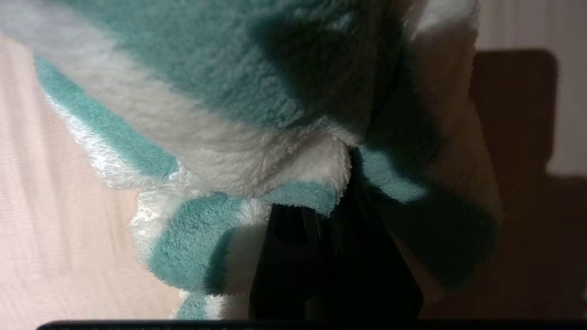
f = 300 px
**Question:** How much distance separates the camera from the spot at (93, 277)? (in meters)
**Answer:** About 0.175 meters

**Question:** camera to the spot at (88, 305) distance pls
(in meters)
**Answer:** About 0.182 meters

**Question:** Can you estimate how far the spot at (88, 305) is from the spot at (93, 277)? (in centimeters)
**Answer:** About 2.2 centimeters

